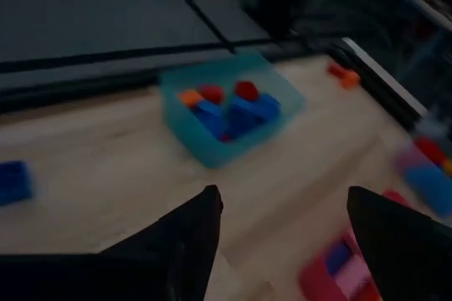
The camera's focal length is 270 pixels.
Suppose the picture is drawn on a screen starting at its bottom row. Which shows up first, the orange block at pixel (189, 96) or the blue block at pixel (12, 187)?
a: the blue block
b: the orange block
a
Suppose the blue block at pixel (12, 187) is moved to where the orange block at pixel (189, 96) now sits. Which way does it go in the image, left or right?
a: right
b: left
a
If this photo were printed on clear film and viewed from the back, would the blue block at pixel (12, 187) be on the right or left of the orange block at pixel (189, 96)?
a: left
b: right
b
Suppose we store range-from-camera for the red block at pixel (247, 92) and the blue block at pixel (12, 187). Which gets the maximum of the two ranges, the red block at pixel (247, 92) or the blue block at pixel (12, 187)?
a: the blue block
b: the red block
b
